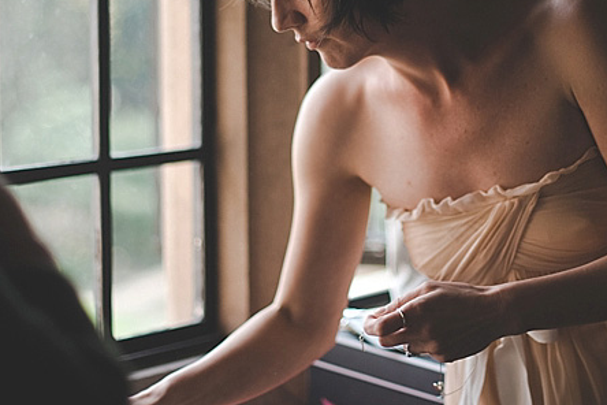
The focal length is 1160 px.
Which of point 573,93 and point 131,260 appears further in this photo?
point 131,260

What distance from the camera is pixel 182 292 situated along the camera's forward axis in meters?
2.25

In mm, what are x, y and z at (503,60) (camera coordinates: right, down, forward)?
(269, -190, 1537)

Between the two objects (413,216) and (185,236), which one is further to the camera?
(185,236)

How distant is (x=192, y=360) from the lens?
7.11 feet

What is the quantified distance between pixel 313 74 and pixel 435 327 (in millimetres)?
955

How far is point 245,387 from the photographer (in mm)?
1660

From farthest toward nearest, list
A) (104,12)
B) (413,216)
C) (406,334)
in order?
(104,12) > (413,216) > (406,334)

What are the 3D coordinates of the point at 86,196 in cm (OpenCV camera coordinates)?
(-38, -1, 207)

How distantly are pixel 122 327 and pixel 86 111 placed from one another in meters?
0.40

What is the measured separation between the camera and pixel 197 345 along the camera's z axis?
7.24 feet

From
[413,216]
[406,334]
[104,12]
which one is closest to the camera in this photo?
[406,334]

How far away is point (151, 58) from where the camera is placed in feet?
6.96

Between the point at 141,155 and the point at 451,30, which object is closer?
the point at 451,30

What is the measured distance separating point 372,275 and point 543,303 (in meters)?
1.16

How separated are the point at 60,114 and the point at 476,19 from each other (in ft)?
2.60

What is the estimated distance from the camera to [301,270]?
1681 mm

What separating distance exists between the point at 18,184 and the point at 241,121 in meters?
0.42

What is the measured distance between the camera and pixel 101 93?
2022 millimetres

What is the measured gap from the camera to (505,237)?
1.55 m

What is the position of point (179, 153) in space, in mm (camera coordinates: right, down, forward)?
(-229, -91, 2164)

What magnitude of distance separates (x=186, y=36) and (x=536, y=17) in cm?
84

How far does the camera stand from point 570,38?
4.79 feet
